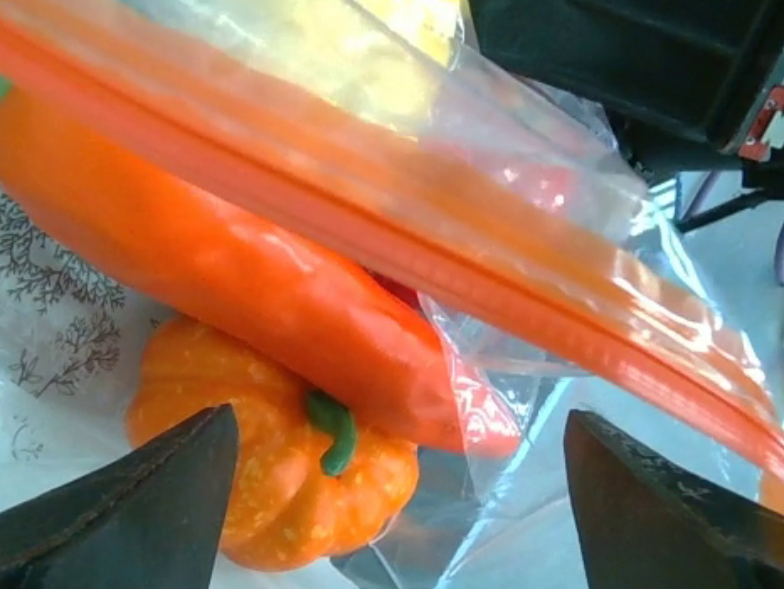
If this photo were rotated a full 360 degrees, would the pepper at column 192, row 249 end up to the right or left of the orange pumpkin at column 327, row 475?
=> left
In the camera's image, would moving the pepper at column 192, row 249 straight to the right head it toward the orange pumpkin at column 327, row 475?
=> yes
